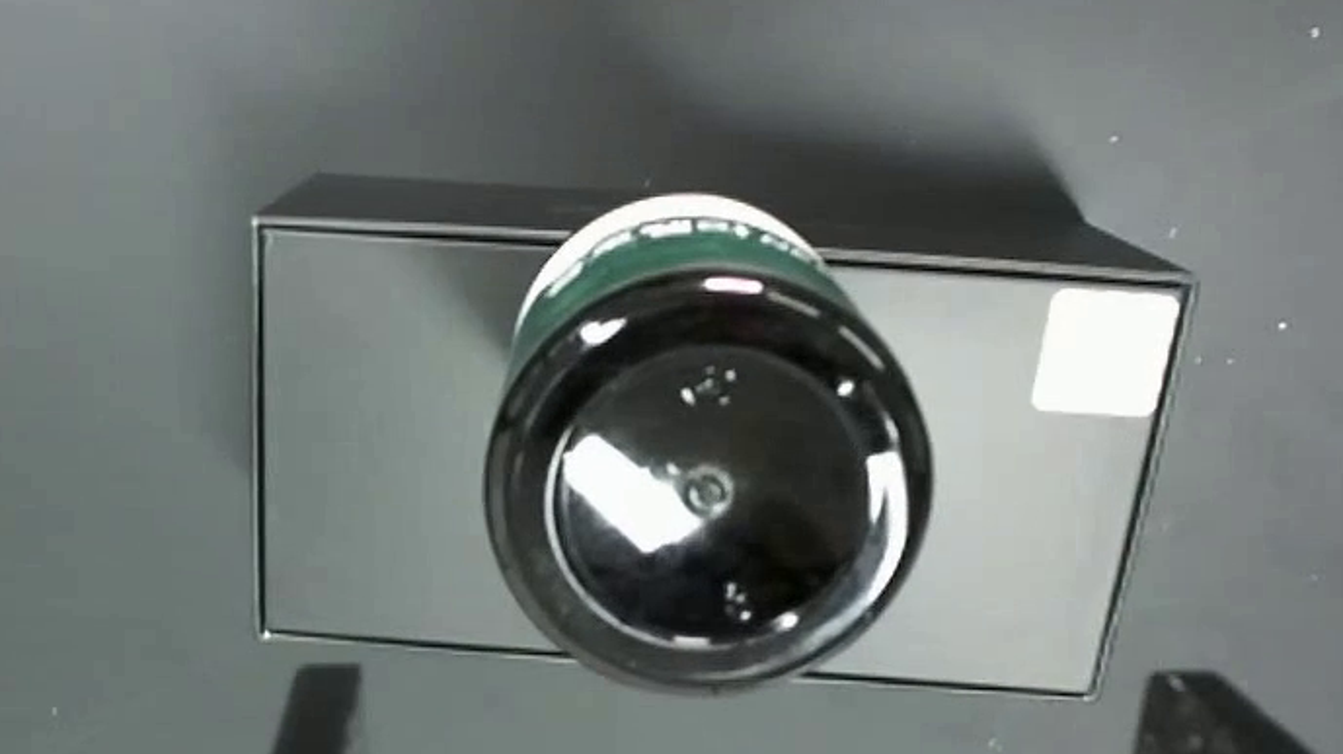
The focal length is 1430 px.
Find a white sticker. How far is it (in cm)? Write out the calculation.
Pixel: (1112, 324)
Edge pixels: (1042, 341), (1167, 362)
Size in pixels = √((1167 − 1042)² + (362 − 341)²) = 127 px
Real size ≈ 2.7 cm
Distance = focal length × real size / size in pixels = 1430 × 2.7 / 127 = 30.4 cm
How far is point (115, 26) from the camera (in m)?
0.366
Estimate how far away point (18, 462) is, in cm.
41.3
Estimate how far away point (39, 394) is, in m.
0.405
